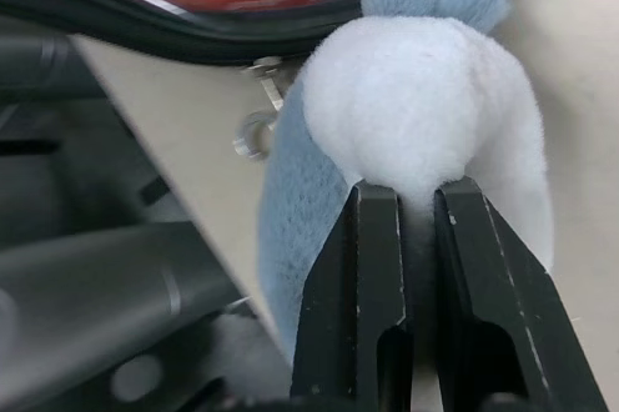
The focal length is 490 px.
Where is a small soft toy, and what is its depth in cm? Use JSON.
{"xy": [408, 103], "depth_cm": 8.6}
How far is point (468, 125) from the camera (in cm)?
8.8
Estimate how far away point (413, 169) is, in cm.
8.3
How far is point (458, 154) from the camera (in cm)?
8.6
